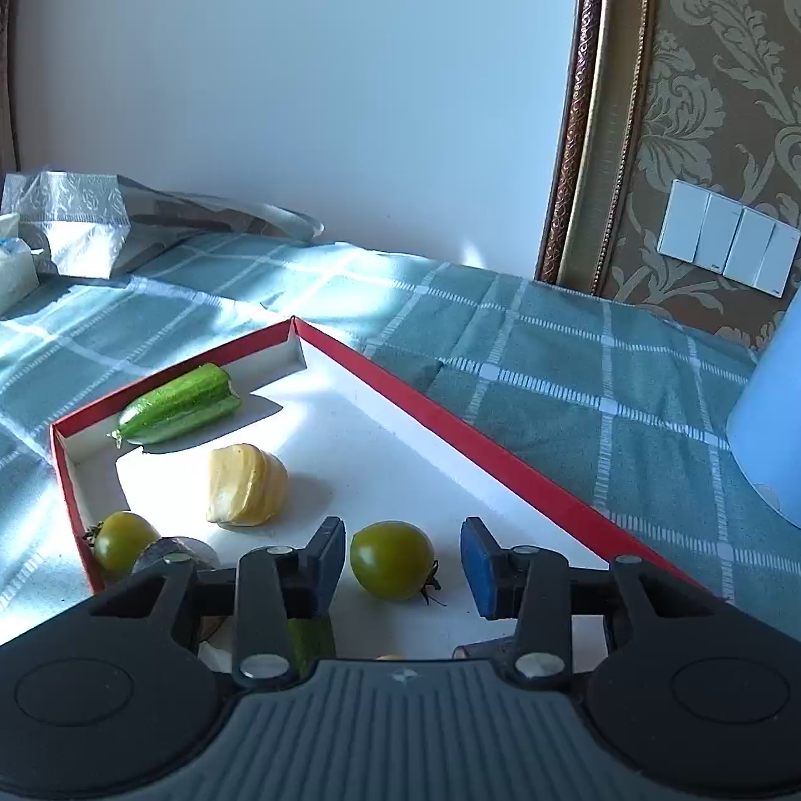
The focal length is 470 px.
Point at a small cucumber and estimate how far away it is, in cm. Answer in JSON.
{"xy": [196, 398], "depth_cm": 25.8}
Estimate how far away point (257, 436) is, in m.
0.273
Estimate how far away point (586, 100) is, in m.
0.372
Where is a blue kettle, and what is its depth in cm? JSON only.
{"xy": [791, 424], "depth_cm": 23.3}
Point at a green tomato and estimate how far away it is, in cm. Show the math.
Pixel: (392, 557)
Endpoints: (351, 567), (434, 555)
Apparent span = sqrt((434 - 351)^2 + (567 - 555)^2) = 84 px
Actual span: about 3.5 cm
Distance = focal length * actual span / apparent span = 470 * 3.5 / 84 = 19.6 cm
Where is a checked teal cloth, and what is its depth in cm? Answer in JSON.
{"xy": [618, 402], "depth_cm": 32.0}
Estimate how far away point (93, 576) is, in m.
0.158
